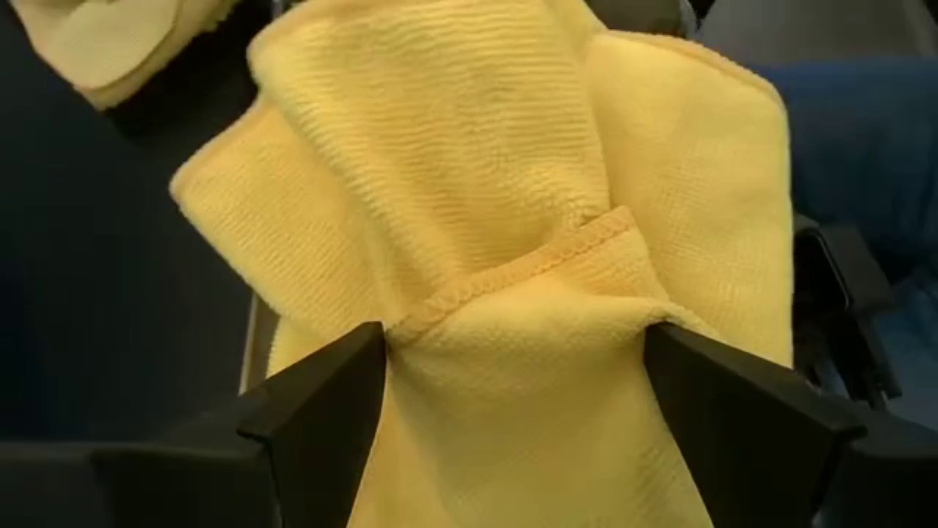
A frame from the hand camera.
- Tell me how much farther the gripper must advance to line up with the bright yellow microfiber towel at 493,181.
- 0.5 in.
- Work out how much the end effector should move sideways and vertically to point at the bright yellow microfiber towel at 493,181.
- Left: 0.2 in, up: 1.5 in.
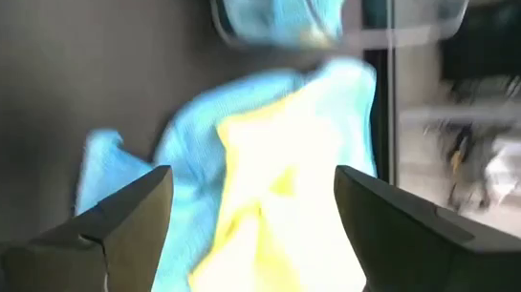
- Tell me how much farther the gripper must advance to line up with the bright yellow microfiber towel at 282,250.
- 3.2 in.
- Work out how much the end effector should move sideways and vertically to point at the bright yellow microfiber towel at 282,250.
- Right: 1.2 in, down: 4.4 in.
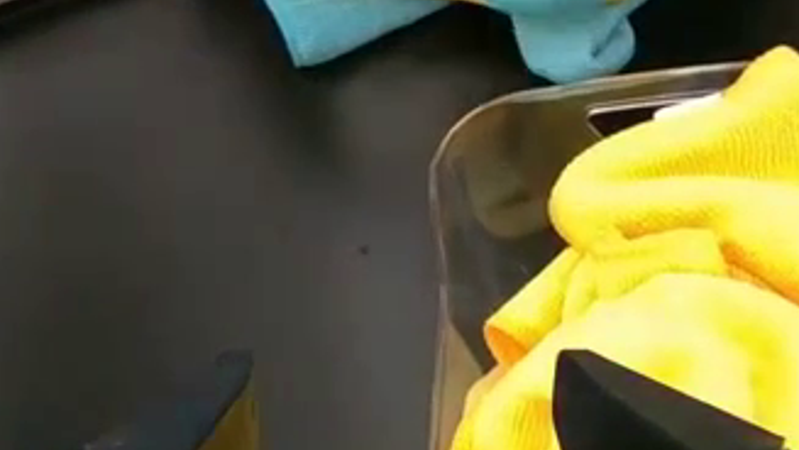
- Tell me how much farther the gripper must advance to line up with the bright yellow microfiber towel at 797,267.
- 3.3 in.
